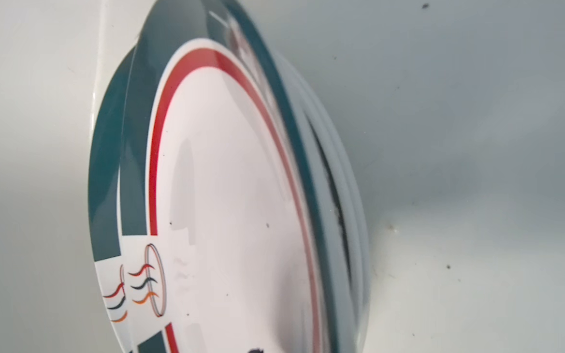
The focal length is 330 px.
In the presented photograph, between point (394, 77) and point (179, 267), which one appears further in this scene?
point (179, 267)

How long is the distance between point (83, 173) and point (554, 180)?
0.909 ft

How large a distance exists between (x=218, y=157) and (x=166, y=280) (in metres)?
0.078

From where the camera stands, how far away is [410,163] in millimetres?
117

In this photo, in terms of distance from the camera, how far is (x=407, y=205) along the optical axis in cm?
12.0

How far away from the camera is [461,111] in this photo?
0.104 m

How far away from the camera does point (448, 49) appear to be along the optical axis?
0.343 ft

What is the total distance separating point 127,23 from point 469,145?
17.9cm

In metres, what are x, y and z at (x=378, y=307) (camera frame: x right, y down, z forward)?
(0.039, 0.050, 0.132)

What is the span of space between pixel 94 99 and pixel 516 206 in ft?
0.808

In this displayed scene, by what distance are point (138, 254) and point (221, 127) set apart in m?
0.097

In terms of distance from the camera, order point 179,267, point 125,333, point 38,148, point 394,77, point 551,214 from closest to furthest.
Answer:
point 551,214, point 394,77, point 179,267, point 125,333, point 38,148

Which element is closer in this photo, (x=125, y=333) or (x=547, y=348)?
(x=547, y=348)

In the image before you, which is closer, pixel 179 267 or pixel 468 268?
pixel 468 268

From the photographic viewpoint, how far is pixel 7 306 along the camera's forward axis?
8.29 inches

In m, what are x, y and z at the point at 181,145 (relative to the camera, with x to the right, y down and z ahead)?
(-0.046, -0.013, 0.152)

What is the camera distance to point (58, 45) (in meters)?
0.187

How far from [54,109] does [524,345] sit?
0.271m

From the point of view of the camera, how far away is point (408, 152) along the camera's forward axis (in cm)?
11.7

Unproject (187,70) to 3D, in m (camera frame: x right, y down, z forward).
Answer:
(-0.038, -0.040, 0.132)

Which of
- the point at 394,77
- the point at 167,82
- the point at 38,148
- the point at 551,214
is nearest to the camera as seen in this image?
the point at 551,214

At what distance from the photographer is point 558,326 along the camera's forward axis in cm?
9.4

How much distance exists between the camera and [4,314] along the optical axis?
209mm
